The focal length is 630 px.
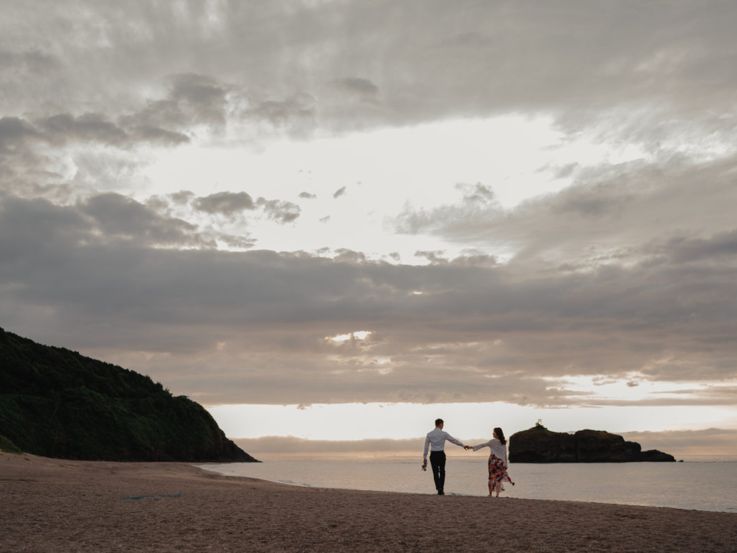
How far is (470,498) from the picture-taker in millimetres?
19426

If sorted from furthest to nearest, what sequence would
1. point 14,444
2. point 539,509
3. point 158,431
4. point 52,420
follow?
point 158,431
point 52,420
point 14,444
point 539,509

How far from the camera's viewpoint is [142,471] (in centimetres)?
3929

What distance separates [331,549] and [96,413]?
63912mm

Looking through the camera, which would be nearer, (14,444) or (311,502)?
(311,502)

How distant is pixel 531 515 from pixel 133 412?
7016cm

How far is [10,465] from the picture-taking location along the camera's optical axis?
105 feet

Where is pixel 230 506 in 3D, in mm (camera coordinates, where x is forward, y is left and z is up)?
(16365, 3539, -5915)

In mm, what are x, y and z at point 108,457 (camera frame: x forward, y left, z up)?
(64178, 26120, -18142)

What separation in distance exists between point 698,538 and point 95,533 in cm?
1140

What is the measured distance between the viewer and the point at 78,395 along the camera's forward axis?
68273 millimetres

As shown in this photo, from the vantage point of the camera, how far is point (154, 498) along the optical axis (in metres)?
18.1

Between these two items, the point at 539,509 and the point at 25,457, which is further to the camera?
the point at 25,457

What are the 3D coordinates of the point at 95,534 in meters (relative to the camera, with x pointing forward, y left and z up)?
(11.95, 5.11, -4.83)

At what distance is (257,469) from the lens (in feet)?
244

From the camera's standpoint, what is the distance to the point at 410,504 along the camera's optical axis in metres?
17.3

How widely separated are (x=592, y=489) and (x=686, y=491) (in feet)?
30.3

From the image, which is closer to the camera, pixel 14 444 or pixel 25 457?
pixel 25 457

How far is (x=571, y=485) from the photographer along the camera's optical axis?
56201 millimetres

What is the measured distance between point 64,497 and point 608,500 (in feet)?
104

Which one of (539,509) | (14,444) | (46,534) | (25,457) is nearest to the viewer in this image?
(46,534)

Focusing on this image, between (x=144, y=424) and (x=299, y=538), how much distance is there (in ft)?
225

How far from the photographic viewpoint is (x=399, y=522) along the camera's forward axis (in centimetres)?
1372
